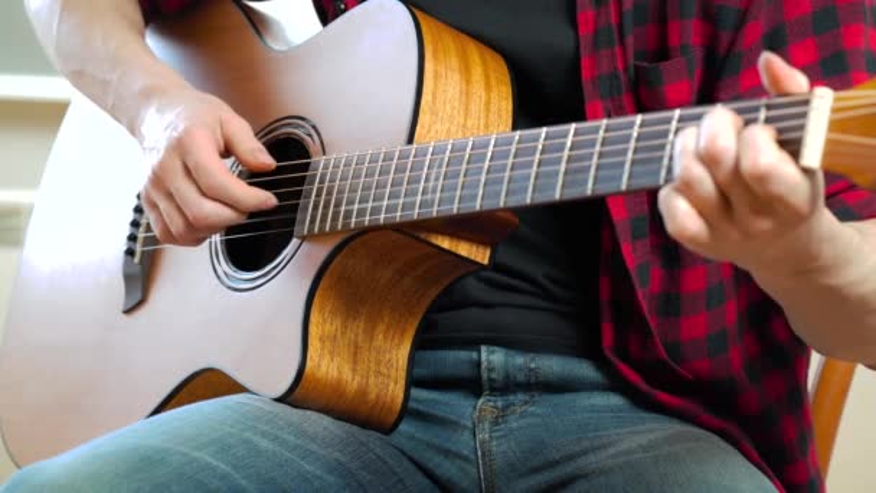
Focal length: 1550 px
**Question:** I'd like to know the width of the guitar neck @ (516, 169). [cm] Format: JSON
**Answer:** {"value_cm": 4.3}

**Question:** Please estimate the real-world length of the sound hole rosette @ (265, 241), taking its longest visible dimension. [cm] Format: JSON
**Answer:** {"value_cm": 13.6}

